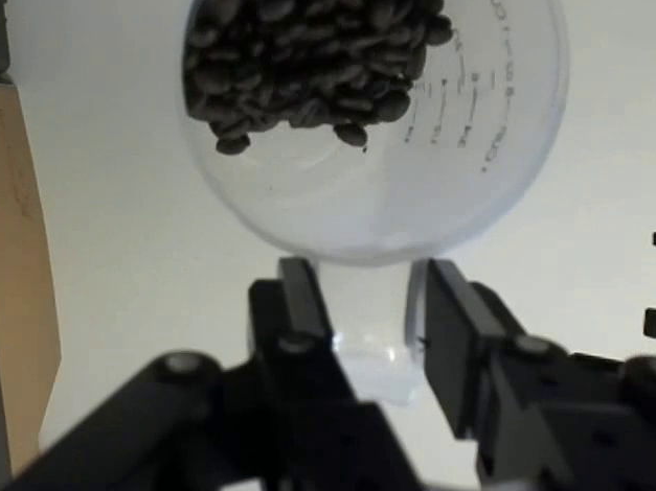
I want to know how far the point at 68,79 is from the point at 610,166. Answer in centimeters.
77.1 cm
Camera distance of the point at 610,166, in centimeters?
112.2 cm
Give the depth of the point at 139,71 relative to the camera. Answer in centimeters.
106.3 cm
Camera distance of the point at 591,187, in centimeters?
112.9 cm
